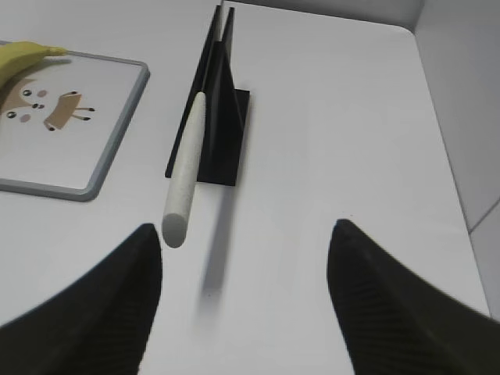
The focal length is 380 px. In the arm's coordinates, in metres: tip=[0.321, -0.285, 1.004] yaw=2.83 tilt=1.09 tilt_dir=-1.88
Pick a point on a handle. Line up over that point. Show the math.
Handle: pixel (187, 176)
Where the gripper would land: below the image
Offset right in the image ≈ -0.042 m
Offset up in the image ≈ 0.118 m
Image right, in the arm's axes = (cos(yaw), sin(yaw)) = (cos(2.83), sin(2.83)) = (-0.952, 0.307)
Image up, in the arm's axes = (-sin(yaw), cos(yaw)) = (-0.307, -0.952)
Move = offset right * image right + offset up * image up = -0.042 * (-0.952, 0.307) + 0.118 * (-0.307, -0.952) = (0.004, -0.125) m
Target = tip + move = (0.321, -0.285) + (0.004, -0.125) = (0.325, -0.410) m
Length of the move = sqrt(0.004^2 + (-0.125)^2) = 0.125 m
Lined up to begin with (within 0.02 m)? 0.125 >= 0.02, so no
